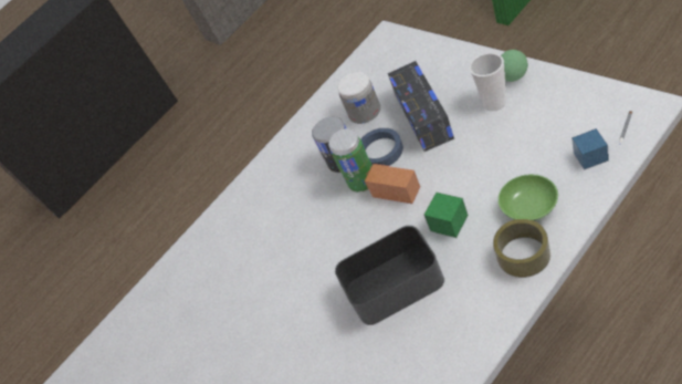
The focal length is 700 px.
### the depth at the bowl @ (528, 197)? Give it in centimeters. A rough figure will do.
135 centimetres

### What's the camera's distance to the cube @ (446, 215)? Give it in centimeters. A rough figure will do.
132 centimetres

### whats closer to the camera the surface at (586, 269) or the surface at (485, 381)
The surface at (485, 381)

